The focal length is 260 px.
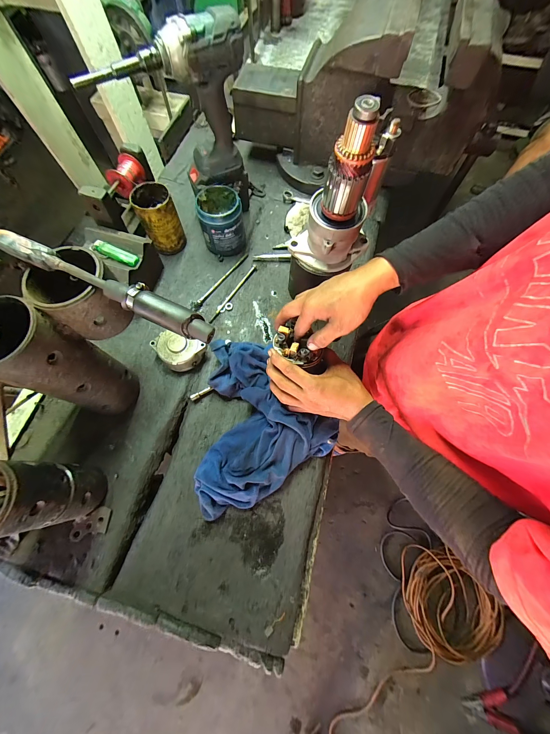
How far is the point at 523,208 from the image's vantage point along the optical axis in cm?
26.5

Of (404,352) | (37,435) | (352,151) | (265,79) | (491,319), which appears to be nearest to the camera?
(491,319)

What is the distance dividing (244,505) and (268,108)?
82.2 centimetres

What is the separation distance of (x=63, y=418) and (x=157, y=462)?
18.6cm

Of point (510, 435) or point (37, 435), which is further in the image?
point (37, 435)

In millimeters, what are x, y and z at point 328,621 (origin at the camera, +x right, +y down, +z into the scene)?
(216, 1032, 1051)

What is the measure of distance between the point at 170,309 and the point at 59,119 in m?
1.032

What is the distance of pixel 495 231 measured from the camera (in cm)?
28.1

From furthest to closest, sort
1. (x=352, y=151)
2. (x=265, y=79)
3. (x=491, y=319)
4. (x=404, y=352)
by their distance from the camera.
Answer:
(x=265, y=79) > (x=404, y=352) > (x=352, y=151) > (x=491, y=319)

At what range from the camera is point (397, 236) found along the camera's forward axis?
774mm

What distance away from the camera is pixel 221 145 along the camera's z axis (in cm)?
51.1

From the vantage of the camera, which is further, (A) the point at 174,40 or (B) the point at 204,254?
(B) the point at 204,254

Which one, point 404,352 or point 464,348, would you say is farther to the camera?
point 404,352

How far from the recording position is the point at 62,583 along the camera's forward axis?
0.385m

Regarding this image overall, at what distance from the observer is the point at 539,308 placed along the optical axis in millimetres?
189

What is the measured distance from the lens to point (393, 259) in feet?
1.007

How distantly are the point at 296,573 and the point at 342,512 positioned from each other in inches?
35.23

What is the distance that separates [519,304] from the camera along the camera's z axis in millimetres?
207

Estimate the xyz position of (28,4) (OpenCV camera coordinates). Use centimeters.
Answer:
(-55.2, -81.0, 57.8)

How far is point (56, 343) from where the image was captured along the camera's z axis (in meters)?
0.300

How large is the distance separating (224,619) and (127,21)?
1.391 m

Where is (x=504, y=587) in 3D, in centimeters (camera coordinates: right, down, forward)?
(21.6, 20.7, 24.3)

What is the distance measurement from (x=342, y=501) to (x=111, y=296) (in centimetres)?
124.2
